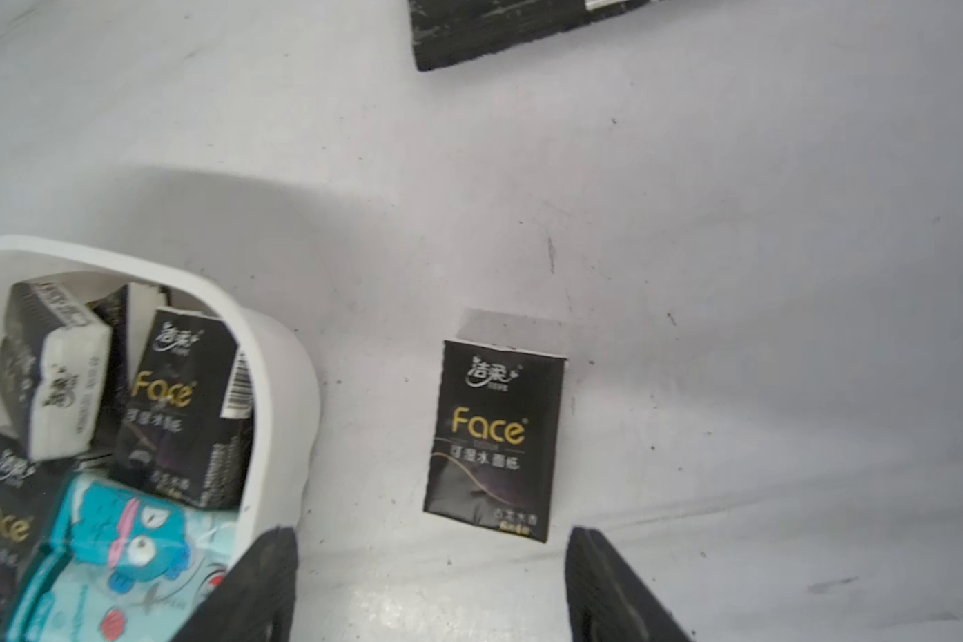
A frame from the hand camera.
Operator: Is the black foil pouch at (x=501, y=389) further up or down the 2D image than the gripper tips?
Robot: Up.
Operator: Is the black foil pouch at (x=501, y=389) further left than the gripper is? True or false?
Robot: False.
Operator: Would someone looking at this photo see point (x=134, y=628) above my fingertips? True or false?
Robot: False.
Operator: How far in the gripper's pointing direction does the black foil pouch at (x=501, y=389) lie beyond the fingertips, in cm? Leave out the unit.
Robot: 7.5
